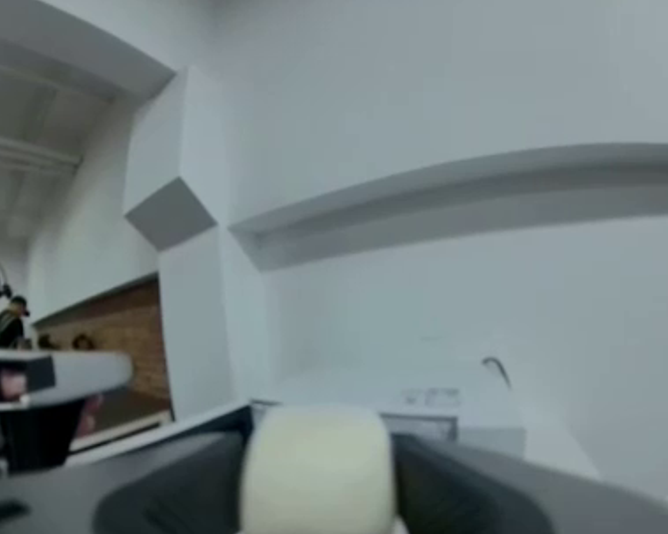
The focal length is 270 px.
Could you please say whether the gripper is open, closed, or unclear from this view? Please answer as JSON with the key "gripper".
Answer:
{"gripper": "unclear"}
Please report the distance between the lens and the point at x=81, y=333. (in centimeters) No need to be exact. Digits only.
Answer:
178
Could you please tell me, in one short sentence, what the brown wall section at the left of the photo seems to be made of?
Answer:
It seems to be made of brick.
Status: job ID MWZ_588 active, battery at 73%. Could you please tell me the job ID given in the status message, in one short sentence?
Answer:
The job ID is MWZ_588.
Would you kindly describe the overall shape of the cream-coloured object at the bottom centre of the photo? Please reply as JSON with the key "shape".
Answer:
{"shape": "rounded block"}
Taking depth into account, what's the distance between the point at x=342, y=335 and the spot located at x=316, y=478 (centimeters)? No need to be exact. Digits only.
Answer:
78
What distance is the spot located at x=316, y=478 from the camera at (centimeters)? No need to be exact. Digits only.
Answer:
7
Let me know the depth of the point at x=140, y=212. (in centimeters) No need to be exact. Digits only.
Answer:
85
